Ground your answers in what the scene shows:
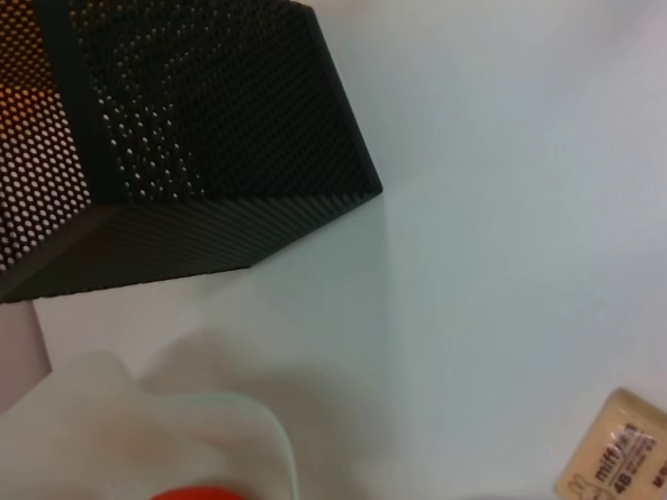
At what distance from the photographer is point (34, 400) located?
25.6cm

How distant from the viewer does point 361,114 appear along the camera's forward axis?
0.227m

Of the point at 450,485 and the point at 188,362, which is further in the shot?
the point at 188,362

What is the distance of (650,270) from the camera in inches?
6.99

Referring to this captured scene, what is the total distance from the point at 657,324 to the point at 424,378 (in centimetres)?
7.1

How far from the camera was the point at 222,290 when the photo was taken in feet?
0.899

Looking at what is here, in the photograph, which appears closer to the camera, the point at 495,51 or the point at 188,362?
the point at 495,51

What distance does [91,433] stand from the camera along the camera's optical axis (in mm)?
261

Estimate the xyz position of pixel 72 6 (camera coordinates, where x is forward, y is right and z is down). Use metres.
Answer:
(0.153, -0.058, -0.054)

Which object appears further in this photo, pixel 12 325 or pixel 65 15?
pixel 12 325

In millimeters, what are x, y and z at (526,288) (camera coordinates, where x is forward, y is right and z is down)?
(197, 55, 11)

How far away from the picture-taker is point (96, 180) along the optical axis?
0.140 metres

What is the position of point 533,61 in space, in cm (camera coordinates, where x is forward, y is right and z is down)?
(19.2, 5.5, -5.2)

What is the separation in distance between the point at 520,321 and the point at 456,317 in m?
0.020

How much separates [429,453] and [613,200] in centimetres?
9.7

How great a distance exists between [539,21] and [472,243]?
0.211 ft

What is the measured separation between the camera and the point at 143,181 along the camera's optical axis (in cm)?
14.8

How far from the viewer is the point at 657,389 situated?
17.8 centimetres

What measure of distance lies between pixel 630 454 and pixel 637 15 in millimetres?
110

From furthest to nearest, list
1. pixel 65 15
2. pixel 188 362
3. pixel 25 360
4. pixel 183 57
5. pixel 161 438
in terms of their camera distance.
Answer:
1. pixel 25 360
2. pixel 188 362
3. pixel 161 438
4. pixel 183 57
5. pixel 65 15

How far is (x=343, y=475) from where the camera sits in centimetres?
24.3

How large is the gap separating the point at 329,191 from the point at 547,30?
74mm

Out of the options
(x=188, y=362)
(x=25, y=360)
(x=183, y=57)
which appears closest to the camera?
(x=183, y=57)
